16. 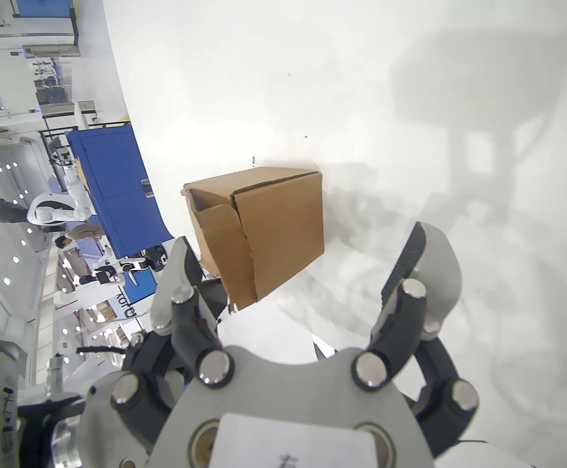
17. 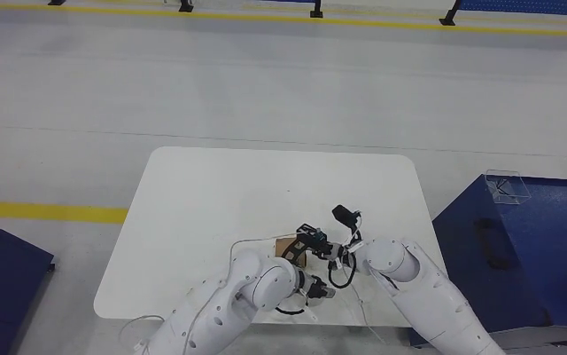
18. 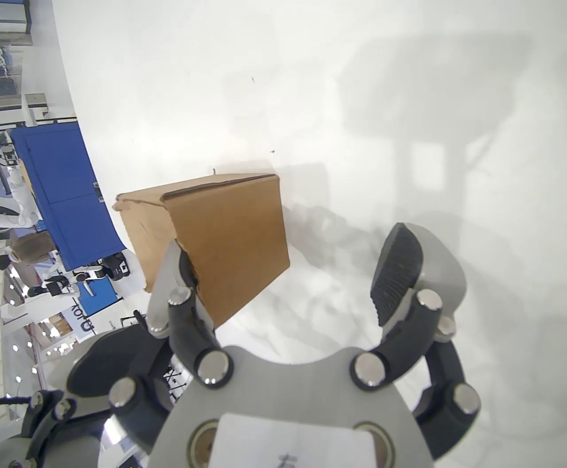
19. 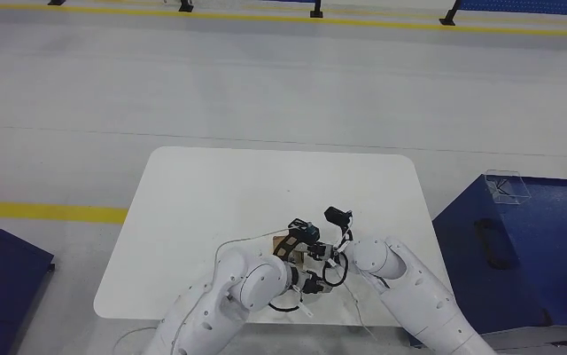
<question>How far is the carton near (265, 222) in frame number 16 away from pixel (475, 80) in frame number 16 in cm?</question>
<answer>13.0</answer>
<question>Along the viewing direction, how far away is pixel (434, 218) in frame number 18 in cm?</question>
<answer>10.4</answer>
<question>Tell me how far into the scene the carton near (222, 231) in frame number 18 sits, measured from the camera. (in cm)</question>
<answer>11.7</answer>
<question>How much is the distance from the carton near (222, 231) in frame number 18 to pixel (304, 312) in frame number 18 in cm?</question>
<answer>11.4</answer>
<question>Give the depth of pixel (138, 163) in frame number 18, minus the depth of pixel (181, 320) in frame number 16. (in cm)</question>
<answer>22.4</answer>
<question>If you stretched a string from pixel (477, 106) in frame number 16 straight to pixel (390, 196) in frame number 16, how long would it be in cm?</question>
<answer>6.1</answer>
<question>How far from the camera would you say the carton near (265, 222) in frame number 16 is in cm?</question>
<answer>14.3</answer>
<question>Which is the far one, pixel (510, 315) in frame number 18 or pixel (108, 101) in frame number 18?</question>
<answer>pixel (108, 101) in frame number 18</answer>
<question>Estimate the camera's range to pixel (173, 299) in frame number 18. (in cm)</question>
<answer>7.9</answer>
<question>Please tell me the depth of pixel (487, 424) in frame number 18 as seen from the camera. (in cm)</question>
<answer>12.3</answer>
